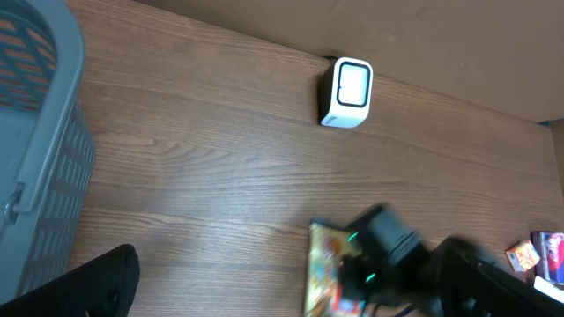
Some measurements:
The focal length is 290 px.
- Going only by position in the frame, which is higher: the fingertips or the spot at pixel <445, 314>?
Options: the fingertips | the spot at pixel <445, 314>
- the fingertips
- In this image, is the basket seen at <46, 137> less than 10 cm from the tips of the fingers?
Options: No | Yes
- No
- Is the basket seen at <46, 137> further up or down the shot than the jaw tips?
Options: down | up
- up
